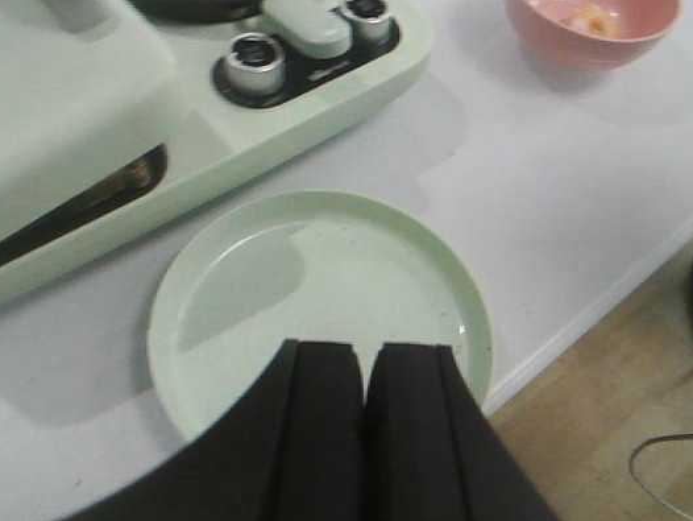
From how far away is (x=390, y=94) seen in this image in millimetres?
420

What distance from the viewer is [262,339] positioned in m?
0.363

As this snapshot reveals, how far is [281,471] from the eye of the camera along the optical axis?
81 millimetres

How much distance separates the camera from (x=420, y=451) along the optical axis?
0.084 meters

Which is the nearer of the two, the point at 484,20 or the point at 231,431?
the point at 231,431

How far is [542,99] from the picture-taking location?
0.492 m

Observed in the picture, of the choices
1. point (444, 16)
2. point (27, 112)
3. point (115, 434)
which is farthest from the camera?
point (444, 16)

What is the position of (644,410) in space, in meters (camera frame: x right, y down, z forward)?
(0.569, 0.286, 1.230)

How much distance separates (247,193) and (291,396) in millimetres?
329

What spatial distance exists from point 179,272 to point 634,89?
0.382 metres

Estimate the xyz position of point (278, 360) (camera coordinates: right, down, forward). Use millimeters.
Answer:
(-11, 16, 107)

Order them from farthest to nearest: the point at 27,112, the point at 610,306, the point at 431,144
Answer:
1. the point at 431,144
2. the point at 610,306
3. the point at 27,112

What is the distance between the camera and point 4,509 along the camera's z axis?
313 millimetres

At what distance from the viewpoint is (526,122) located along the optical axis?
18.84 inches

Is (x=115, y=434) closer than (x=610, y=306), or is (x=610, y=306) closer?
(x=115, y=434)

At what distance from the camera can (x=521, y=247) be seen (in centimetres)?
41.9

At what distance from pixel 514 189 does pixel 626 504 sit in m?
0.922

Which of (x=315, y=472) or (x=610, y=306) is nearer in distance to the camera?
(x=315, y=472)

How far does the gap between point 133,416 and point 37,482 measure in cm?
5.1

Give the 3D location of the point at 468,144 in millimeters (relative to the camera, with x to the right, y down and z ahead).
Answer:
(88, -84, 460)

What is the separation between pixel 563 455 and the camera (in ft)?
3.835

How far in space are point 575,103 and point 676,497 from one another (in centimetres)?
94.8

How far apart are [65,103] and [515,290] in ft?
0.888
